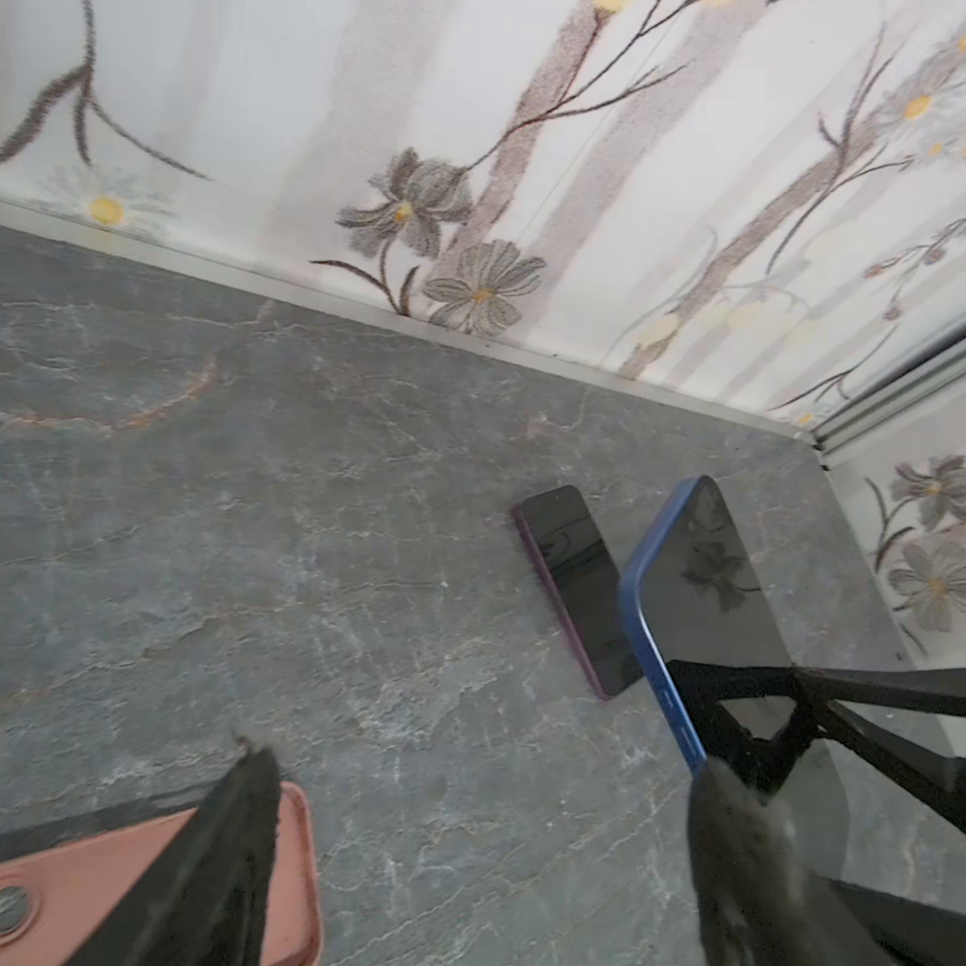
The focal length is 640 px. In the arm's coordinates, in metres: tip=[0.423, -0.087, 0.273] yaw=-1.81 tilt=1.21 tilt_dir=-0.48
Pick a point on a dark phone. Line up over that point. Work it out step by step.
Dark phone: at (554, 524)
Spot straight below the gripper: (139, 908)
Error right in the image ~ 0.226 m
Error up in the image ~ 0.230 m
Image right, in the arm's axes = (cos(yaw), sin(yaw)) = (cos(-1.81), sin(-1.81)) = (-0.237, -0.972)
Image up, in the arm's axes = (-sin(yaw), cos(yaw)) = (0.972, -0.237)
Move = error right * image right + error up * image up = 0.226 * (-0.237, -0.972) + 0.230 * (0.972, -0.237) = (0.170, -0.274) m
Goal = tip + move = (0.423, -0.087) + (0.170, -0.274) = (0.593, -0.361) m
Length of the move = sqrt(0.170**2 + (-0.274)**2) = 0.322 m
Lined up to begin with (within 0.02 m)? 0.322 >= 0.02, so no
